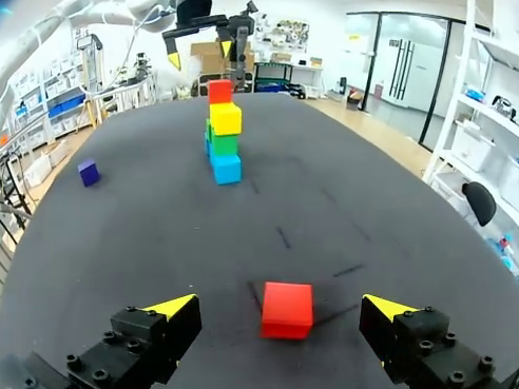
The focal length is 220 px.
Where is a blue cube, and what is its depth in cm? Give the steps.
Pixel: (226, 167)
Edges: (225, 156), (227, 184)
Apparent size = sqrt((227 - 225)^2 + (184 - 156)^2) = 28 px
Actual size ≈ 3.4 cm
Depth = focal length * actual size / apparent size = 220 * 3.4 / 28 = 26.7 cm
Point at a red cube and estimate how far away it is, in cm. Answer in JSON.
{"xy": [287, 302], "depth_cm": 12.9}
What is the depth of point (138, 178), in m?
0.263
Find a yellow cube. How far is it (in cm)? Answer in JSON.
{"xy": [224, 114], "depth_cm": 22.6}
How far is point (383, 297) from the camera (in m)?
0.171
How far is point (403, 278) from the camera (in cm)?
18.8
